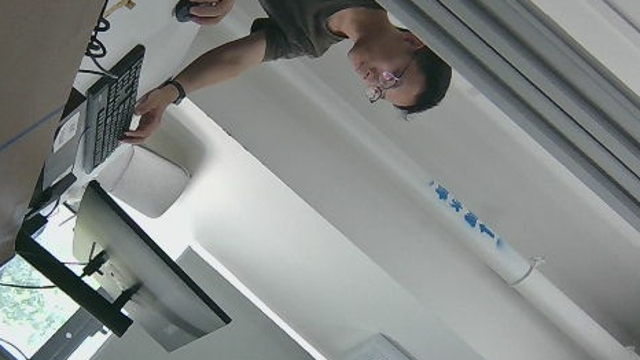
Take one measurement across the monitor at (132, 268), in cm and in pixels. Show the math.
Physical size: about 30.6 cm
Endpoints: (78, 213), (198, 336)
Apparent size = sqrt((198 - 78)^2 + (336 - 213)^2) = 172 px
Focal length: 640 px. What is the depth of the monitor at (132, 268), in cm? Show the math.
Depth = focal length * physical size / apparent size = 640 * 30.6 / 172 = 113.9 cm
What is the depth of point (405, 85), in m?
1.62
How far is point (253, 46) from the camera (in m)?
1.73
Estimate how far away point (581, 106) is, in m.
0.43
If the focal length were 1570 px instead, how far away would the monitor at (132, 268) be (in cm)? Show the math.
Depth = focal length * physical size / apparent size = 1570 * 30.6 / 172 = 279.3 cm
